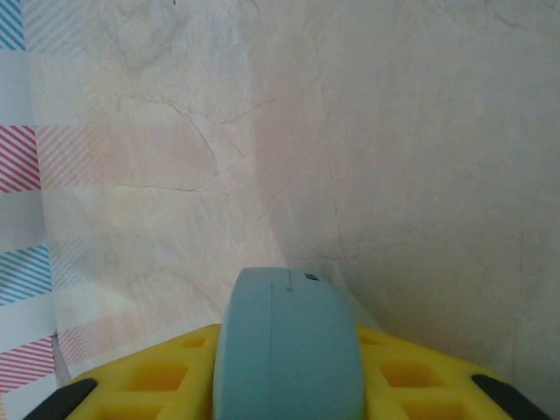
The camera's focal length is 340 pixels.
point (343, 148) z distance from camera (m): 0.092
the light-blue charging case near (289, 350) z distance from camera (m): 0.063
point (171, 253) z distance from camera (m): 0.179
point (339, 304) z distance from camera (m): 0.075
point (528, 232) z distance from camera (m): 0.065
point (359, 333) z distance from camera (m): 0.081
